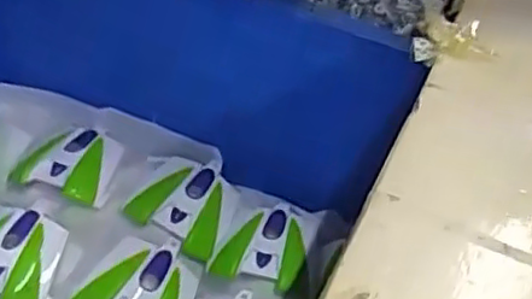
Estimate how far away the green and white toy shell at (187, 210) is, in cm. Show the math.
Endpoints: (129, 197), (214, 251)
Actual size ≈ 9.6 cm
Size in pixels = sqrt((214 - 129)^2 + (251 - 197)^2) = 101 px
Focal length ≈ 780 px
Depth = focal length * actual size / size in pixels = 780 * 9.6 / 101 = 74.1 cm
